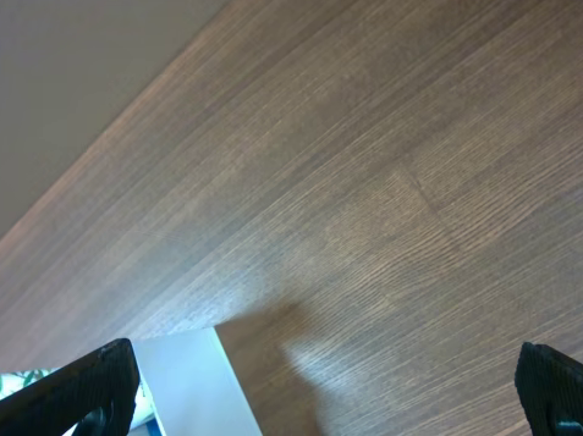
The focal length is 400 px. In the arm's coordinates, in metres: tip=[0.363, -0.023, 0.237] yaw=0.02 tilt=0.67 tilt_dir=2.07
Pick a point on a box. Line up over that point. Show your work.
Box: pixel (194, 381)
Spot straight below the gripper: (443, 303)
Gap right in the picture ≈ -0.201 m
Gap up in the picture ≈ -0.069 m
Picture right, in the arm's axes = (cos(yaw), sin(yaw)) = (cos(0.02), sin(0.02)) = (1.000, 0.020)
Picture up, in the arm's axes = (-sin(yaw), cos(yaw)) = (-0.020, 1.000)
Move = gap right * picture right + gap up * picture up = -0.201 * (1.000, 0.020) + (-0.069) * (-0.020, 1.000) = (-0.200, -0.073) m
New position = tip + move = (0.363, -0.023) + (-0.200, -0.073) = (0.163, -0.096) m
Distance to move = sqrt((-0.200)^2 + (-0.073)^2) = 0.213 m
Lined up to begin with (within 0.02 m)? 0.213 >= 0.02, so no
